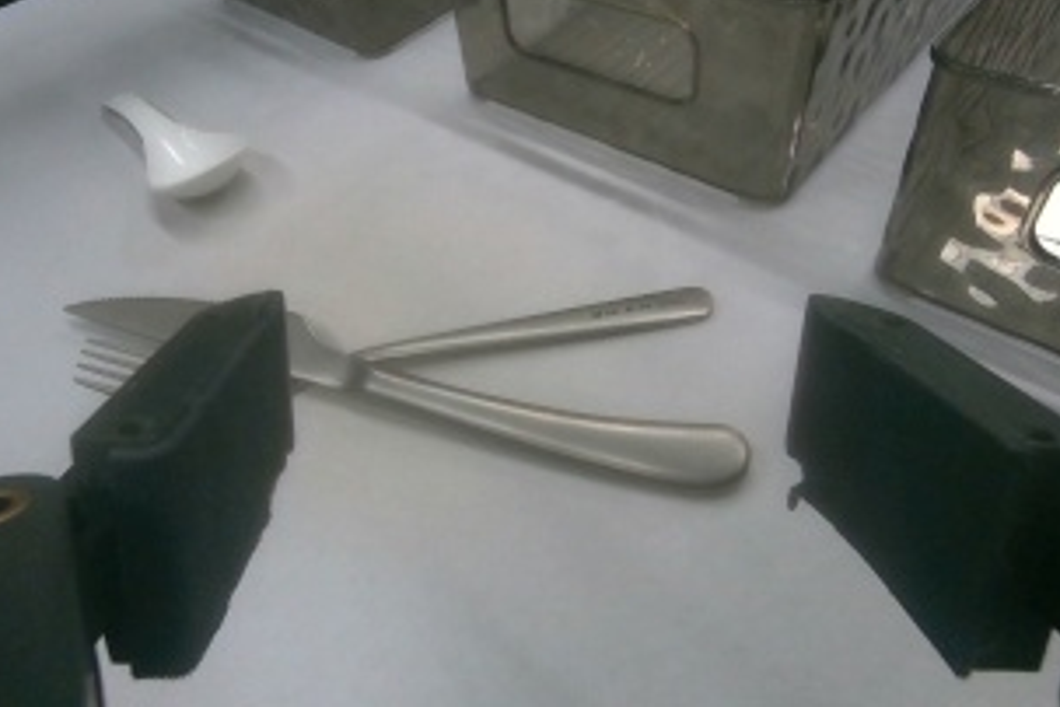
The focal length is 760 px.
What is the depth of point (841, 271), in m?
0.240
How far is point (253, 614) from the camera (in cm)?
19.0
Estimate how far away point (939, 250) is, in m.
0.212
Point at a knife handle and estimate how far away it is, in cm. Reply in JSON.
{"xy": [680, 453], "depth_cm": 20.0}
